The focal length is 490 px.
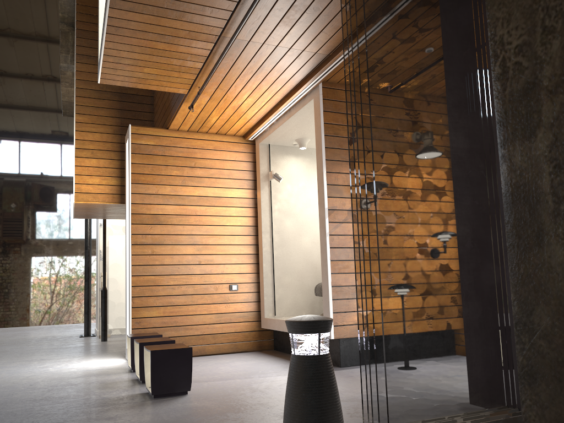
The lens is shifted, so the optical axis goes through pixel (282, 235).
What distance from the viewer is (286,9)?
389cm

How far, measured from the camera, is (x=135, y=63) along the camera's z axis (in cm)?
470

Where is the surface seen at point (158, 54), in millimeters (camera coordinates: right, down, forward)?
(-1149, -1691, 4554)

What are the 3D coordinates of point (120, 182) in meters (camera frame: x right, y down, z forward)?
(-2.46, -0.82, 7.46)

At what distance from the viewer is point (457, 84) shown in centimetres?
273

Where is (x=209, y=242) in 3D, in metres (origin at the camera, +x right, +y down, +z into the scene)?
(-0.99, 0.09, 6.68)

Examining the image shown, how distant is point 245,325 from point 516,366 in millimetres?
4484

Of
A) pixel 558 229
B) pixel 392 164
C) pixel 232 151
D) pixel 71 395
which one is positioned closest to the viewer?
pixel 558 229

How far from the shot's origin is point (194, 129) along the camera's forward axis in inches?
262

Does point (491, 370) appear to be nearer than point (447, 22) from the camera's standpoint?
Yes

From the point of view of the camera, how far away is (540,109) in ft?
2.08

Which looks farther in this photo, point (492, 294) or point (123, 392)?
point (123, 392)

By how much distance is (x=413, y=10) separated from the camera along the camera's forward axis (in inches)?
105

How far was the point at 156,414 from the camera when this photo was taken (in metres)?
3.44

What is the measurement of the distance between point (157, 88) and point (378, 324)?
396 cm

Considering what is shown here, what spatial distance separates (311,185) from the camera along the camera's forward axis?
719 centimetres

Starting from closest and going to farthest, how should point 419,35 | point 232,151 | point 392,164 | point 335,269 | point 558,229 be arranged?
1. point 558,229
2. point 392,164
3. point 419,35
4. point 335,269
5. point 232,151

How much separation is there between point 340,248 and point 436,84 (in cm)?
264

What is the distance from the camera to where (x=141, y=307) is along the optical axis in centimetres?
625

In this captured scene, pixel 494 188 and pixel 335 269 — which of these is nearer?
pixel 494 188

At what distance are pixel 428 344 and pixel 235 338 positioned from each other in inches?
178

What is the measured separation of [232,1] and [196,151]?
10.4 ft

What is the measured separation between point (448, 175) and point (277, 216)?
440cm
